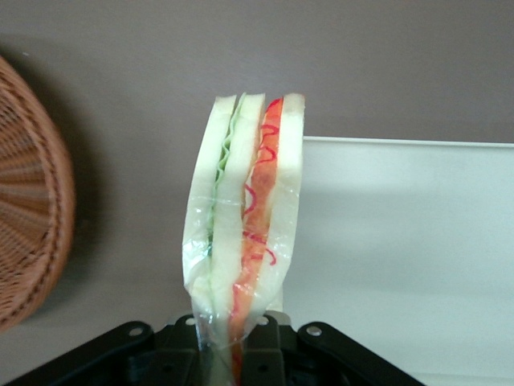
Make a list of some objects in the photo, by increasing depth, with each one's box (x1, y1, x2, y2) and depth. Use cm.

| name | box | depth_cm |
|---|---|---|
| brown wicker basket | [0, 56, 75, 331] | 29.6 |
| white tray | [284, 138, 514, 386] | 30.7 |

